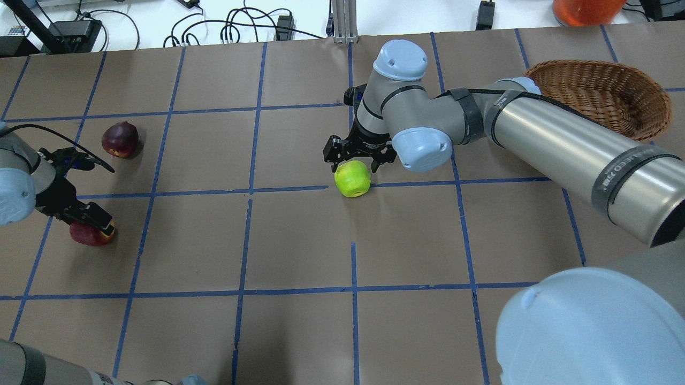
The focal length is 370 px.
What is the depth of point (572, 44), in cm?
102.9
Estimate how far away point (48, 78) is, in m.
1.088
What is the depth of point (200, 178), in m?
0.913
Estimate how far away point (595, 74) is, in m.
0.928
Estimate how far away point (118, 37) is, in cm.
124.2
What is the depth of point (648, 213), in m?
0.310
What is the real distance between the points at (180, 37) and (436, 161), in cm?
101.1
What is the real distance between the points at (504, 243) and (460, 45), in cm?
57.1
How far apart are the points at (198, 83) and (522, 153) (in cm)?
88.7
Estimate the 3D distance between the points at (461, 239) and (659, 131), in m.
0.506
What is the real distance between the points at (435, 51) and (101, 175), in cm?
93.7
